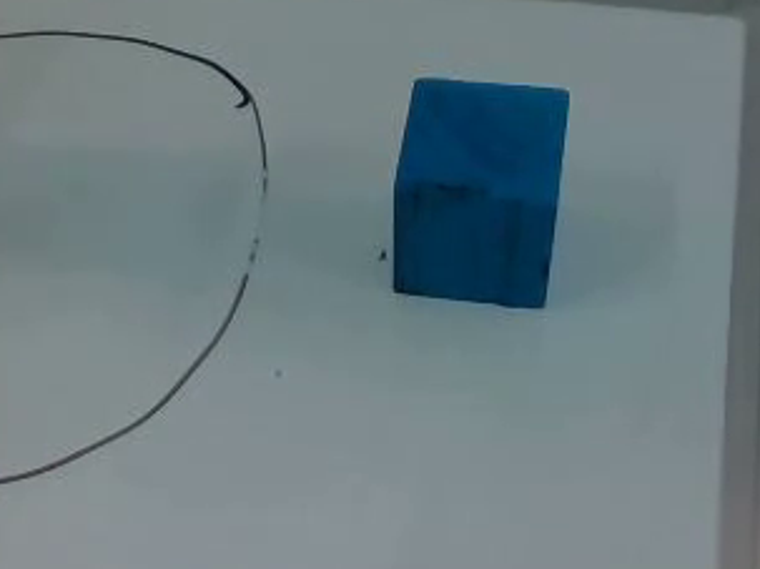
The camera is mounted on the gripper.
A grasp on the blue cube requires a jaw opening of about 46 mm.
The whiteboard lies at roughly 430 mm from the camera.
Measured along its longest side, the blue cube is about 67 mm.
